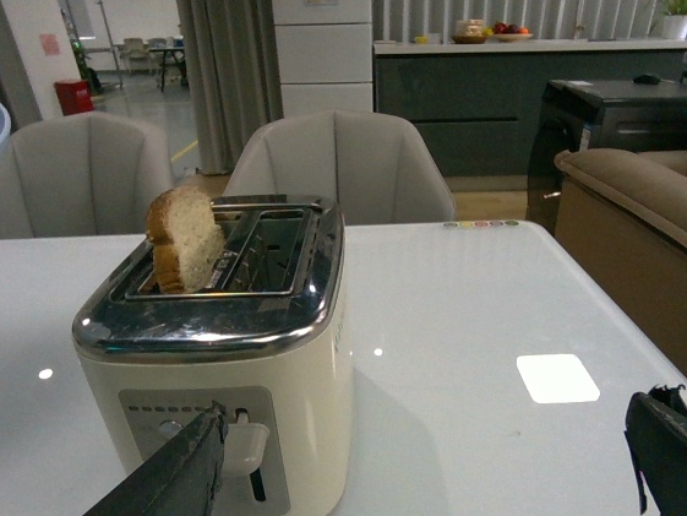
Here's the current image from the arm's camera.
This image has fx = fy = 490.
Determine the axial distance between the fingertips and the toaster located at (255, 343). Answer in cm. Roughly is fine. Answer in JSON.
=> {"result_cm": 13}
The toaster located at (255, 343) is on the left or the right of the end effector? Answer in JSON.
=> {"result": "left"}
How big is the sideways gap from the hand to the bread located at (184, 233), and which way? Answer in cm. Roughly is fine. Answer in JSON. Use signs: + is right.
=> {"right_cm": -14}
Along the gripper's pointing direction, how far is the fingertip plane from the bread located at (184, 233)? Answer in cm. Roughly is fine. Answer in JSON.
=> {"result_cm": 25}
